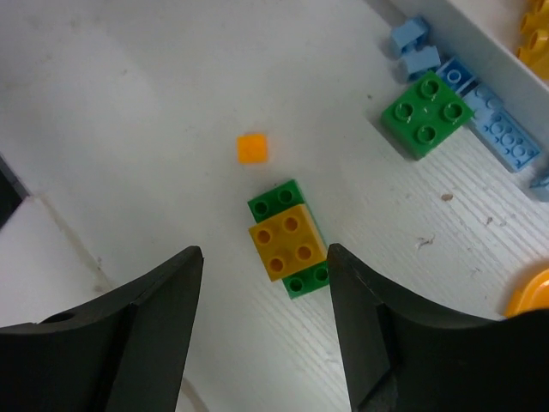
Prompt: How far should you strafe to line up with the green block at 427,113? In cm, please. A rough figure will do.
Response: 8 cm to the right

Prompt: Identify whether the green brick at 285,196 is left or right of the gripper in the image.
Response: Right

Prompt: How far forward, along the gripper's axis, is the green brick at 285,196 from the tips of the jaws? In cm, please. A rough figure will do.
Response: Roughly 5 cm

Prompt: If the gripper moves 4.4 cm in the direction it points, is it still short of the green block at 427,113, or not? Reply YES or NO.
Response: YES

